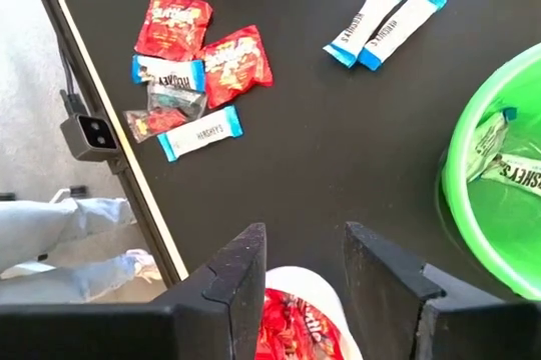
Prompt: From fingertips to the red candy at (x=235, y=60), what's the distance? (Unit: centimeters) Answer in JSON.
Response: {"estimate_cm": 28.9}

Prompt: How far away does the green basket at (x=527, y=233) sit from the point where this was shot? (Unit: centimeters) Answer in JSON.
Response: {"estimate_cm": 29.3}

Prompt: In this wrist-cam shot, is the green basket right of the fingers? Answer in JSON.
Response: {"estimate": true}

